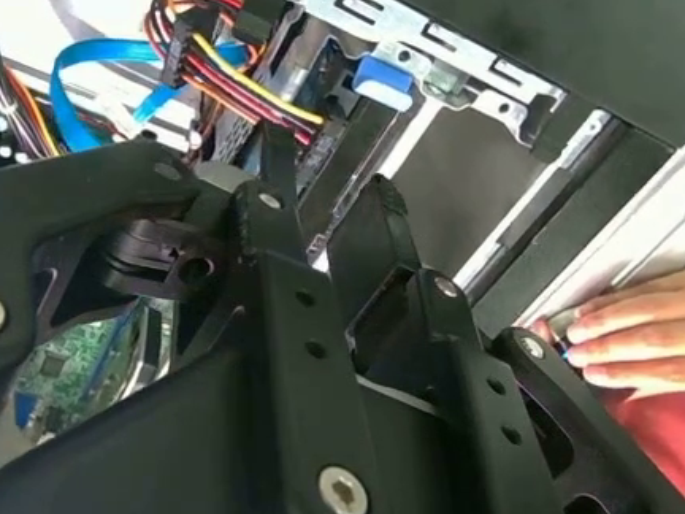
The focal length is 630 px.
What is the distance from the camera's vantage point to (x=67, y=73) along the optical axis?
1.024 feet

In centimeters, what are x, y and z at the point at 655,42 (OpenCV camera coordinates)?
(8.0, -5.5, 16.6)

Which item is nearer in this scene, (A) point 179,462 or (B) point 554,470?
(A) point 179,462

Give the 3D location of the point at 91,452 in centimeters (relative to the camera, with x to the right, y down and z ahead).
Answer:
(-2.5, 2.0, 6.2)

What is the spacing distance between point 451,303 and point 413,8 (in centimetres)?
7.6

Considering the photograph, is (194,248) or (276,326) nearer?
(276,326)

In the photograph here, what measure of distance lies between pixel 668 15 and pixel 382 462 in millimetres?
141

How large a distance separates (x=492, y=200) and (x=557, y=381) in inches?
5.35

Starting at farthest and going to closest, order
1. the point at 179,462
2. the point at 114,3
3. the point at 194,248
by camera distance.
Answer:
the point at 114,3 > the point at 194,248 > the point at 179,462

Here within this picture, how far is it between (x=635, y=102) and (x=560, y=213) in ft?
0.125

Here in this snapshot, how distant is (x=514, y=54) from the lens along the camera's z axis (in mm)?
162

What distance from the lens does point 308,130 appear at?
182 millimetres

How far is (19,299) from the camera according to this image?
0.067m

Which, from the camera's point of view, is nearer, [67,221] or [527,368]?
[67,221]

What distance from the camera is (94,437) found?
6.4cm

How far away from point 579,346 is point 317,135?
1.152 ft

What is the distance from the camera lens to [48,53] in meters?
0.305

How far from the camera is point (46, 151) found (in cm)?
26.3

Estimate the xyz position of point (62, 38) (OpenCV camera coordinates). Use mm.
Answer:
(-142, -111, 302)

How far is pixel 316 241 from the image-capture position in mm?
215

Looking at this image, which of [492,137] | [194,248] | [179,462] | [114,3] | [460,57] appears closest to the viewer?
[179,462]

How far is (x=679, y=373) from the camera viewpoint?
1.448 ft

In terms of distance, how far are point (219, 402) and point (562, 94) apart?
14.3cm
